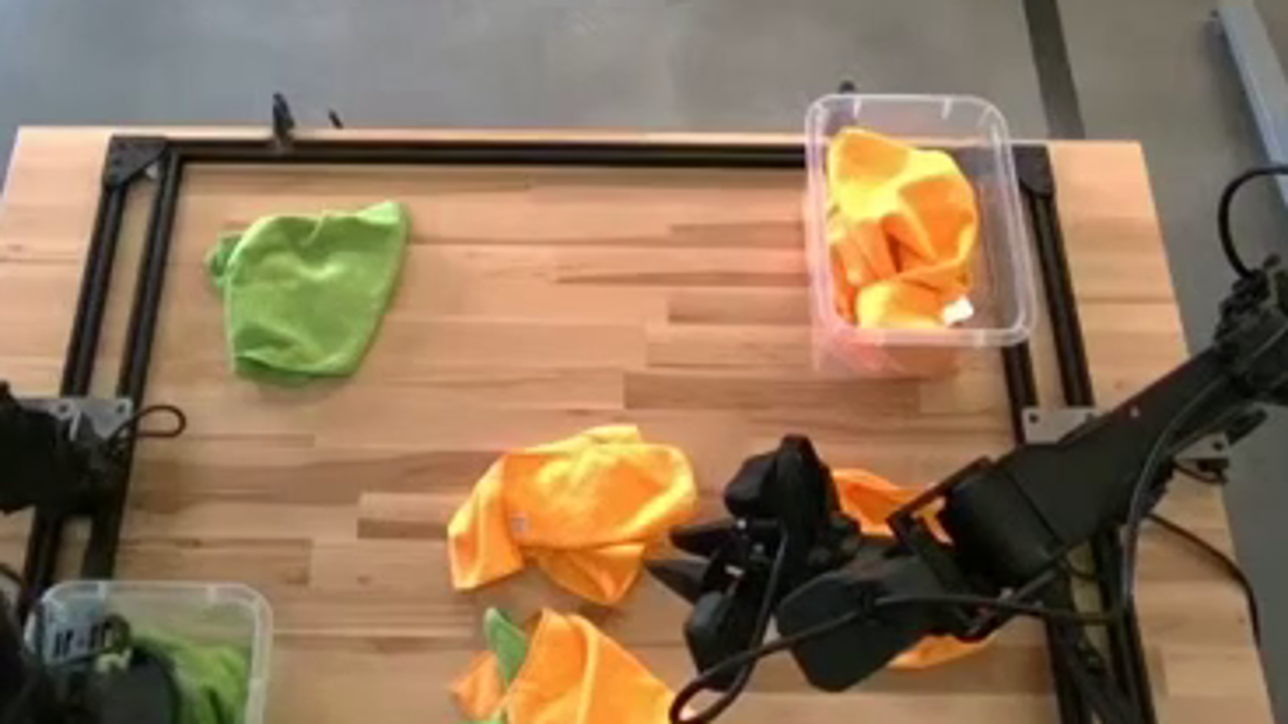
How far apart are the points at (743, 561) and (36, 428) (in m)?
0.568
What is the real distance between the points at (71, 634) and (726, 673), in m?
0.480
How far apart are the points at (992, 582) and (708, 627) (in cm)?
16.1
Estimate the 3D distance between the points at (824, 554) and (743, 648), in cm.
7.5
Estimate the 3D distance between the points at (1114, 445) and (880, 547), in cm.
14.2
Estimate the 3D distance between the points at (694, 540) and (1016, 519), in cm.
23.6
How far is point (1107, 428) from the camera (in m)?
0.625
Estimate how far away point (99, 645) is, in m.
0.802
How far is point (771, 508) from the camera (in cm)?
66.3
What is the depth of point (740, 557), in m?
0.771
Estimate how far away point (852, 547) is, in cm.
67.7
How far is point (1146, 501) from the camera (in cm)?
90.5
